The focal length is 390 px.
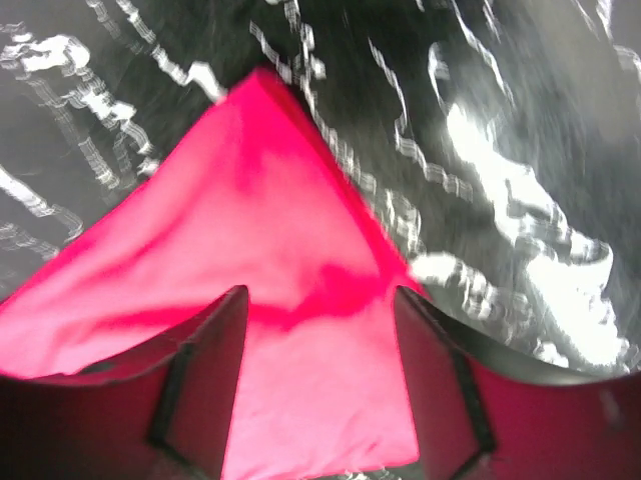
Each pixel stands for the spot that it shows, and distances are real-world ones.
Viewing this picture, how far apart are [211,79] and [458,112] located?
10.9 cm

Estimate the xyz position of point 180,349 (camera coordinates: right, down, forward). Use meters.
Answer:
(-0.032, 0.023, 0.087)

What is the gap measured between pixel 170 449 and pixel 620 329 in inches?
9.80

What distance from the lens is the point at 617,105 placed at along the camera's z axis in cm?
15.5

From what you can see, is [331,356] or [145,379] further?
[331,356]

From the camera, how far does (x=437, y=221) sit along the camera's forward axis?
0.655ft

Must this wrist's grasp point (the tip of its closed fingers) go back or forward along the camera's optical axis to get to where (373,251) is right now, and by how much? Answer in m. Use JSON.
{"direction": "forward", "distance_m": 0.064}

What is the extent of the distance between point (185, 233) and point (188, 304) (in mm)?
51

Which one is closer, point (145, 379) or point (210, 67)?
point (145, 379)

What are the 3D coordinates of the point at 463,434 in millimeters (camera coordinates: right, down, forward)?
(28, 38, 78)

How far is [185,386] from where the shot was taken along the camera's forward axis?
0.08 meters

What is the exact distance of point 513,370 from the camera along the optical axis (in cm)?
7.2

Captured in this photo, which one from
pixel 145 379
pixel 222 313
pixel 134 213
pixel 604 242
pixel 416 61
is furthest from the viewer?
pixel 134 213

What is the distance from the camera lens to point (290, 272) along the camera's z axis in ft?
0.74

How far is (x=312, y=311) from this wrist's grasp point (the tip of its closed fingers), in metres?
0.10

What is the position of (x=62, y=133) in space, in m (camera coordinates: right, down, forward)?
(-0.137, -0.058, 0.202)

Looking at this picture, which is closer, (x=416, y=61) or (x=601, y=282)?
(x=416, y=61)

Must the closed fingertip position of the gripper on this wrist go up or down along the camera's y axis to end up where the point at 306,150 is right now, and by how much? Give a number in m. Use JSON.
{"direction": "up", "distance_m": 0.064}

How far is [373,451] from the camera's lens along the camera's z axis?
0.35 metres

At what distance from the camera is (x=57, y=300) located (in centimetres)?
26.0

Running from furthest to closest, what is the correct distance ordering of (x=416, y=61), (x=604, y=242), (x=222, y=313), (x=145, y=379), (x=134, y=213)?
(x=134, y=213) → (x=604, y=242) → (x=416, y=61) → (x=222, y=313) → (x=145, y=379)

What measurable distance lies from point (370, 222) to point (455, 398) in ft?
0.43

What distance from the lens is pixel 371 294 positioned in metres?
0.23

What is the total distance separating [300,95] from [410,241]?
9.3 cm

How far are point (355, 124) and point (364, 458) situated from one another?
0.31m

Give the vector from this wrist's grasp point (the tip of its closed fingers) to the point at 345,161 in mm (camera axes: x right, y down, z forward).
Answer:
(12, -59, 39)

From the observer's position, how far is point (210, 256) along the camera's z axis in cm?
22.3
